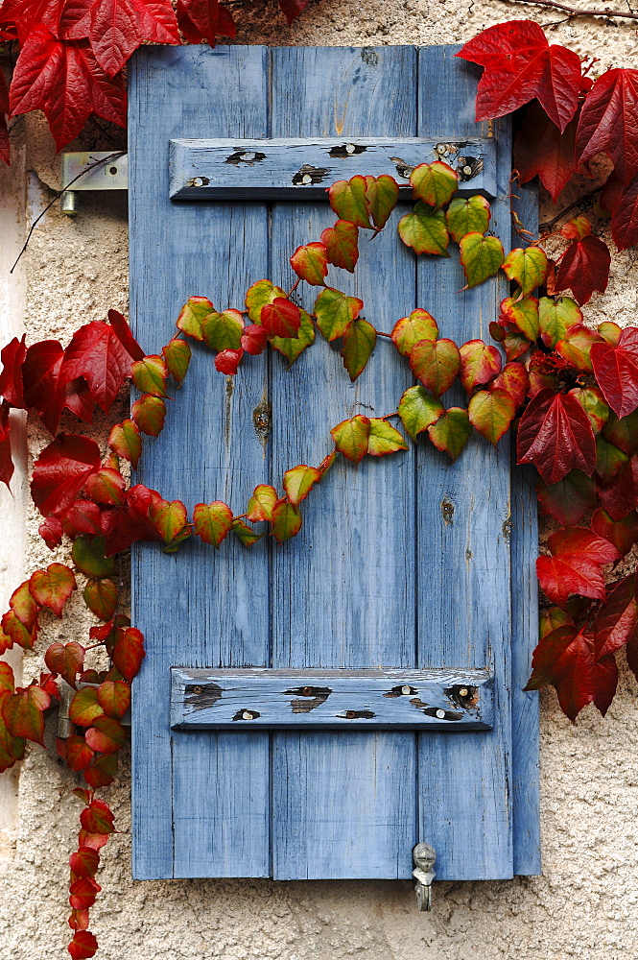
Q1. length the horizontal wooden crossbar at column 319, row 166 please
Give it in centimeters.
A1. approx. 33.4 centimeters

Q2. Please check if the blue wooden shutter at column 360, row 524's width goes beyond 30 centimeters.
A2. yes

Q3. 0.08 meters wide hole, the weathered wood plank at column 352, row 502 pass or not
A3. no

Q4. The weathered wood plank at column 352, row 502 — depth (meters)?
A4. approx. 1.044 meters

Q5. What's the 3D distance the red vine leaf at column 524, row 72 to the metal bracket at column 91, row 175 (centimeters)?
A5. approx. 46.7 centimeters

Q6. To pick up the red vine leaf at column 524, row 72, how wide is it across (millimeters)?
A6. approx. 126 millimeters

